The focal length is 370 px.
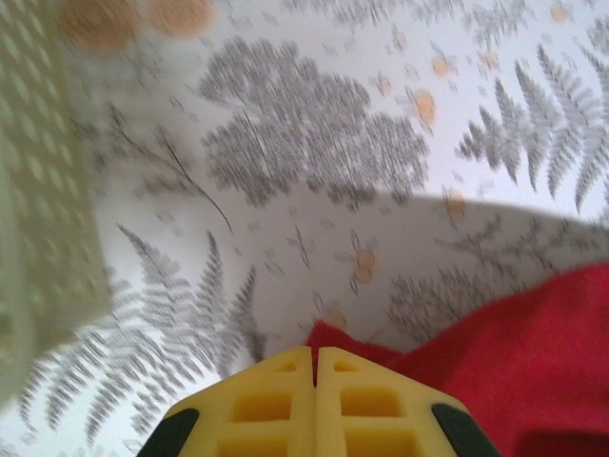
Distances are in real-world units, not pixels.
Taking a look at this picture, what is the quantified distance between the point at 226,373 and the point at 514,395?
150 mm

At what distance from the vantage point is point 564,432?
0.197m

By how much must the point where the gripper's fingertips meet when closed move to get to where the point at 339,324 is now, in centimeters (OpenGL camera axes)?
(1.5, -1.5, -9.9)

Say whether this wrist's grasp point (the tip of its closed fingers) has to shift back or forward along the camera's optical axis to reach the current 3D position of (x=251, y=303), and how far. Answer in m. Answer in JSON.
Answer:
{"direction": "forward", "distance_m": 0.094}

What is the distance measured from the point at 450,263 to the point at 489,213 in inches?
1.47

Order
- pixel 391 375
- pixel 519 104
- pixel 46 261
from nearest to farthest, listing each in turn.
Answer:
pixel 391 375 < pixel 46 261 < pixel 519 104

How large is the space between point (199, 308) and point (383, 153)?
12.7cm

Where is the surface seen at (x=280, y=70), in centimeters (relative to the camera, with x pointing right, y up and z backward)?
(-1.5, 8.6, -20.0)

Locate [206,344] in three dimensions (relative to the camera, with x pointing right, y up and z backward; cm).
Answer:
(-5.0, -5.7, -18.3)

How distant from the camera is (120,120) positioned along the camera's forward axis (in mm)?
186

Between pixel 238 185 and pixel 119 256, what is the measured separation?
2.67 inches

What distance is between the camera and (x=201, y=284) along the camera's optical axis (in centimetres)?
18.5

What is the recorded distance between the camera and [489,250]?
0.208 meters

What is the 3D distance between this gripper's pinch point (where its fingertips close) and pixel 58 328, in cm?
8.7

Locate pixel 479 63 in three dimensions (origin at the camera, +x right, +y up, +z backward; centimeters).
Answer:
(10.1, 9.8, -21.7)

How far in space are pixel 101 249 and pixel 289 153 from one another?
0.105 metres

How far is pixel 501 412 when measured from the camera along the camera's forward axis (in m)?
0.192

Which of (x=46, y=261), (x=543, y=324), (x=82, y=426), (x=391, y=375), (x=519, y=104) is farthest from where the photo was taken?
(x=519, y=104)

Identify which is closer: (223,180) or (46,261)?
(46,261)

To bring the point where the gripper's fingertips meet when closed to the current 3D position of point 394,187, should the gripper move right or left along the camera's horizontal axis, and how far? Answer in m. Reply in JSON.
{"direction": "right", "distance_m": 0.046}

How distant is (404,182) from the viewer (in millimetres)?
204

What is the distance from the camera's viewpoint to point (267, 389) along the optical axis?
7.1 cm

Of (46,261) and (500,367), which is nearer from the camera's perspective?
(46,261)

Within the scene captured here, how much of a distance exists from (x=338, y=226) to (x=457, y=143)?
0.085 m

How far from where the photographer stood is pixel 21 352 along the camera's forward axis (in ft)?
0.317

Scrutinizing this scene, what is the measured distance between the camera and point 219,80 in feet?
0.639

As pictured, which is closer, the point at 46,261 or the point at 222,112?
the point at 46,261
